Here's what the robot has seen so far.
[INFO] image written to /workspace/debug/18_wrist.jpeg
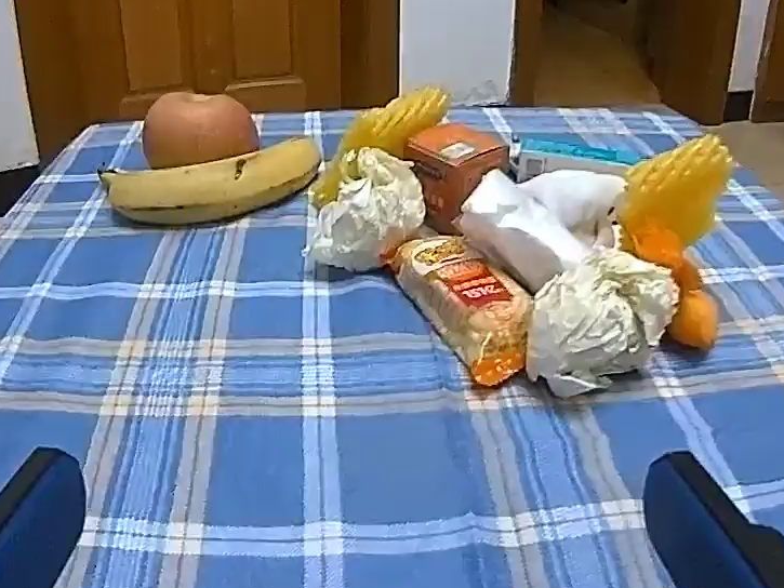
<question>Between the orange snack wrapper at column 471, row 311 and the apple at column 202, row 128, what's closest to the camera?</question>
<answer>The orange snack wrapper</answer>
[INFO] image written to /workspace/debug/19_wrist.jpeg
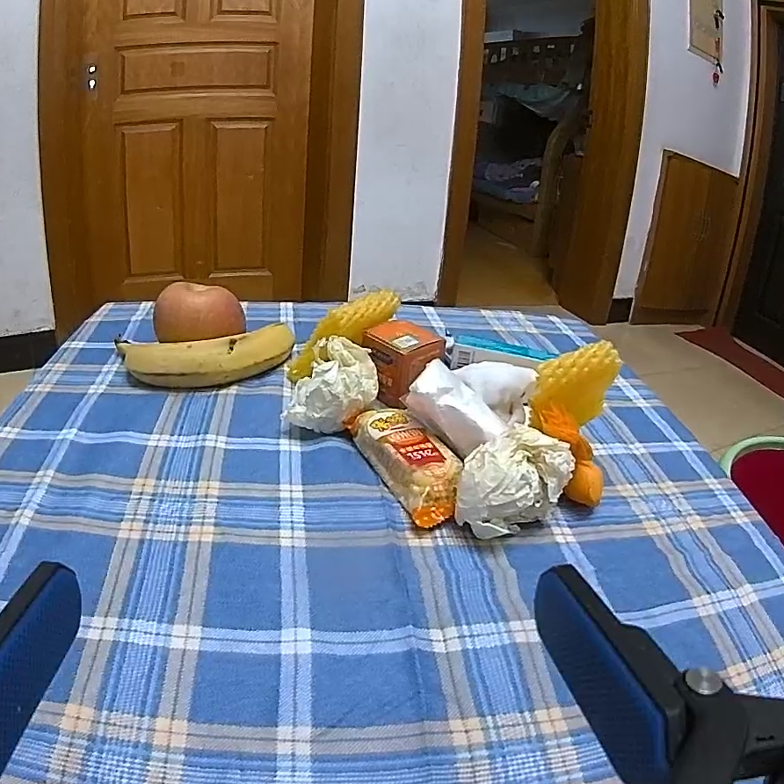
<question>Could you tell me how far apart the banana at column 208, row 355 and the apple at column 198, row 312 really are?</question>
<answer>43 mm</answer>
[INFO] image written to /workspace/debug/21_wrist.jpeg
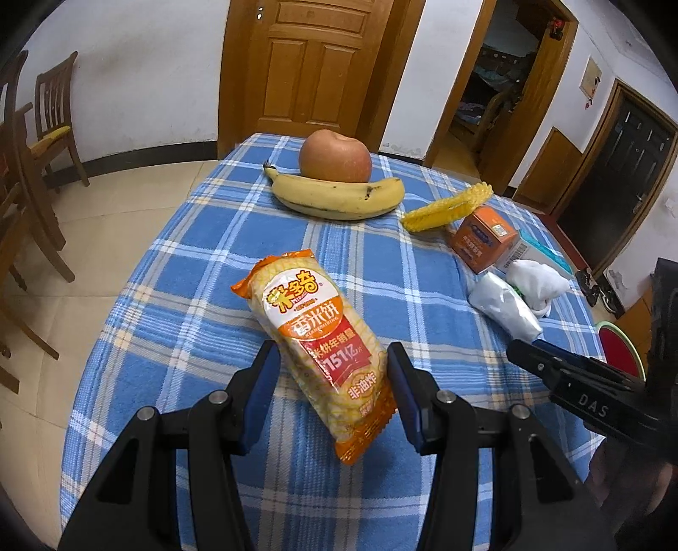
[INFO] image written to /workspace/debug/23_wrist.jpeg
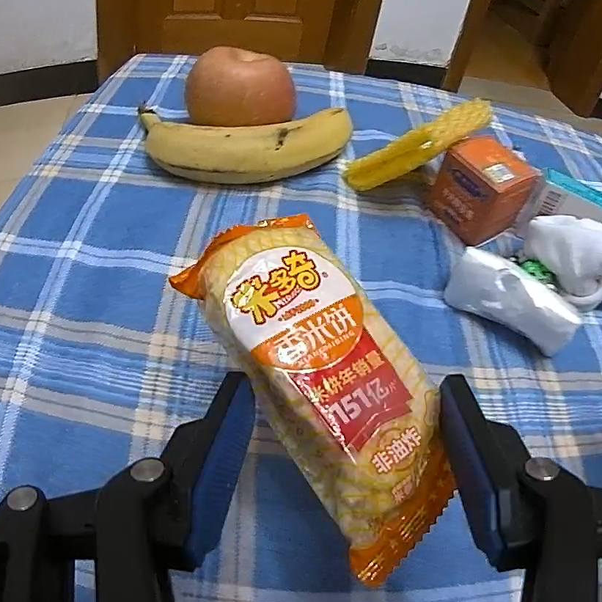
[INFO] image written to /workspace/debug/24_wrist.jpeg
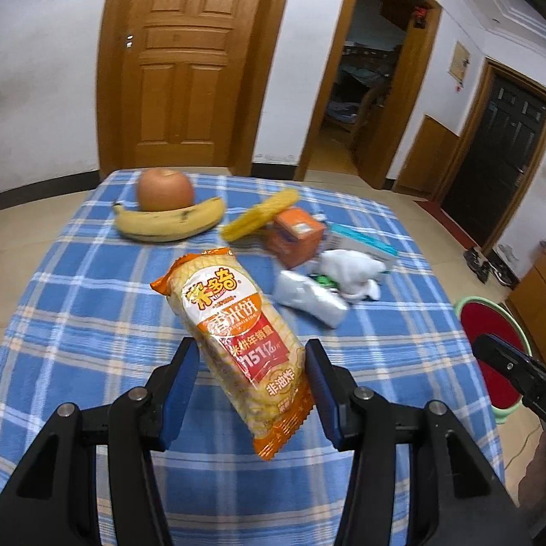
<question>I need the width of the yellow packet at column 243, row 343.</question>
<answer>41 mm</answer>
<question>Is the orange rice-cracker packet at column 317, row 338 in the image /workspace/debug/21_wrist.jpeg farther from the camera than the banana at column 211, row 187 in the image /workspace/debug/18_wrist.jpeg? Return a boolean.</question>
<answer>False</answer>
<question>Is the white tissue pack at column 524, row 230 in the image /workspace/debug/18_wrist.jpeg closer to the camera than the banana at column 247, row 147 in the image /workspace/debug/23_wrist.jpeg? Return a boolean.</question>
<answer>False</answer>
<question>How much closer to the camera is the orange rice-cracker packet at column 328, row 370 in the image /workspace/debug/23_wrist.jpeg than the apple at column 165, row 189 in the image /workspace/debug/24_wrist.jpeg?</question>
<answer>166 mm</answer>
